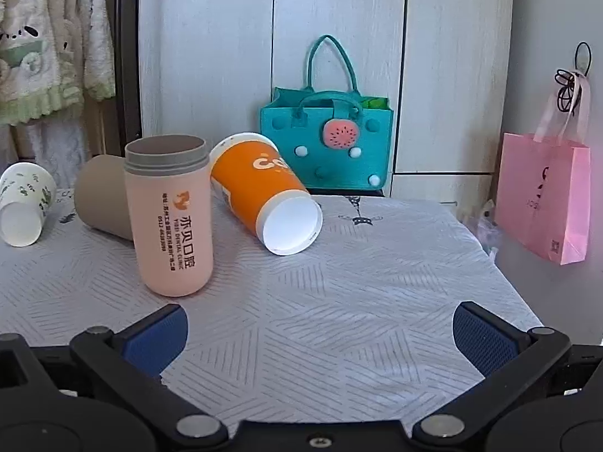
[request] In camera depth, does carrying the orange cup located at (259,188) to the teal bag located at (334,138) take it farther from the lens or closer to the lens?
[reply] farther
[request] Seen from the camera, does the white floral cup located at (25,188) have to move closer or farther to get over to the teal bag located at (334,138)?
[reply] farther
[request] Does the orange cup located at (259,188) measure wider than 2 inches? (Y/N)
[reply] Y
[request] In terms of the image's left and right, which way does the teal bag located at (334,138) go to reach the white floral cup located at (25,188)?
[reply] left
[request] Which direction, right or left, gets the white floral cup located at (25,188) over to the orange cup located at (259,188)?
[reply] right
